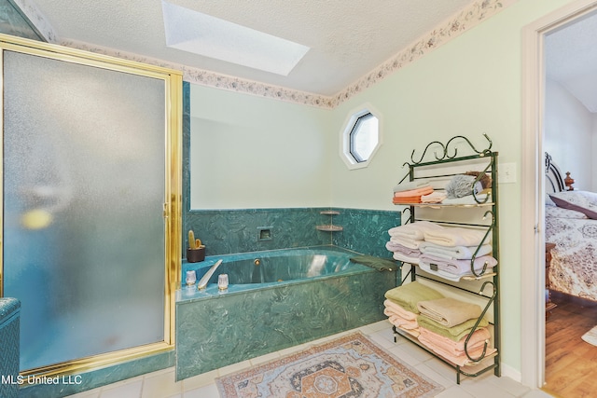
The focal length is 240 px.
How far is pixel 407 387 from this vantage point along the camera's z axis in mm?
1369

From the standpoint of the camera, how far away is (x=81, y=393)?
135cm

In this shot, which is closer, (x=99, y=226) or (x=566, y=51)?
(x=99, y=226)

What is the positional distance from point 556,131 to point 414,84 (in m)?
2.53

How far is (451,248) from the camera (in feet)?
4.61

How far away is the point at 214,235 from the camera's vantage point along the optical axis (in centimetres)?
259

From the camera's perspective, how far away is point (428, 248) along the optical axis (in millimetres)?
1536

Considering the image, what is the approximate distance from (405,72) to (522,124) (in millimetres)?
1121

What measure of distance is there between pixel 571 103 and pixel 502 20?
9.75ft

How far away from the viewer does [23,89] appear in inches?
49.1

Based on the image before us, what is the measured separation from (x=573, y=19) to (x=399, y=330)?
219cm

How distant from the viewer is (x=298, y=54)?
2387mm

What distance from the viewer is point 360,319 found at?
2037mm

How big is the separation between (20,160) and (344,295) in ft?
7.28

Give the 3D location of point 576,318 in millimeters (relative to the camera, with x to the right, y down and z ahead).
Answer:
(2469, 1062, 2119)

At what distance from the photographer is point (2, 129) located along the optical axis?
121cm

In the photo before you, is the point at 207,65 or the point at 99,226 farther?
the point at 207,65

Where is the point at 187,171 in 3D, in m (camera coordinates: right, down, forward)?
(-1.15, -0.28, 2.48)

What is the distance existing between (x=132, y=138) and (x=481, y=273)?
7.39ft

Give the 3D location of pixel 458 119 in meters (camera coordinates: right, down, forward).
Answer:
(1.19, -0.59, 1.77)

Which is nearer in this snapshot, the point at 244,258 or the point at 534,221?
the point at 534,221
